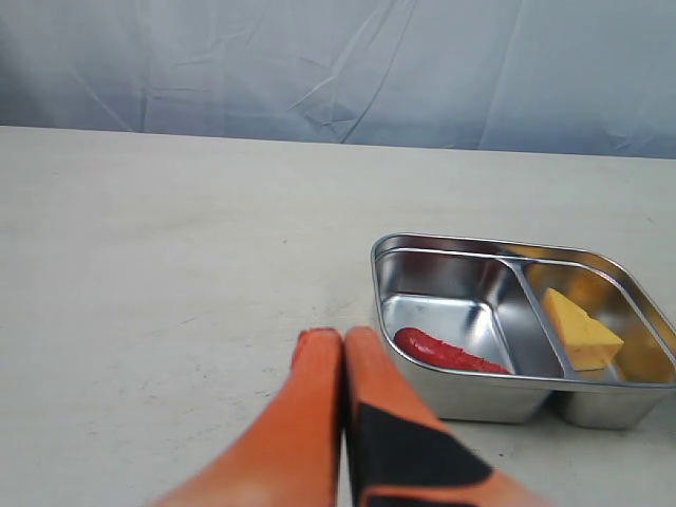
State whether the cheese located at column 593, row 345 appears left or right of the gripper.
Right.
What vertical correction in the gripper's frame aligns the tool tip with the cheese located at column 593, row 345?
6 inches down.
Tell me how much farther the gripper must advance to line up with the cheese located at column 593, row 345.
10 inches.
